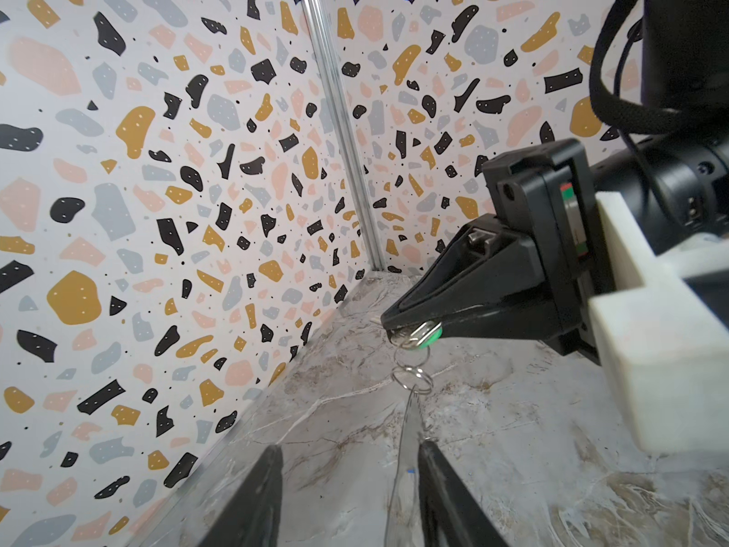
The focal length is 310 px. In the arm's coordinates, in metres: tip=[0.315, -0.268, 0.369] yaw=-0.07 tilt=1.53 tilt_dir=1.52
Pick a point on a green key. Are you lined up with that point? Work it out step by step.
Green key: at (427, 335)
Spot straight below the gripper: below the image
Offset right in the image ~ 0.039 m
Offset up in the image ~ 0.063 m
Image right, in the arm's axes = (cos(yaw), sin(yaw)) = (cos(-0.07), sin(-0.07)) = (0.998, -0.070)
Image up, in the arm's axes = (-sin(yaw), cos(yaw)) = (0.070, 0.998)
Move = offset right * image right + offset up * image up = 0.039 * (0.998, -0.070) + 0.063 * (0.070, 0.998) = (0.043, 0.060) m
New position = tip + move = (0.315, -0.268) + (0.043, 0.060) = (0.358, -0.208) m
Distance to move = sqrt(0.043**2 + 0.060**2) = 0.074 m
Lined up (within 0.02 m)? 0.074 >= 0.02, so no
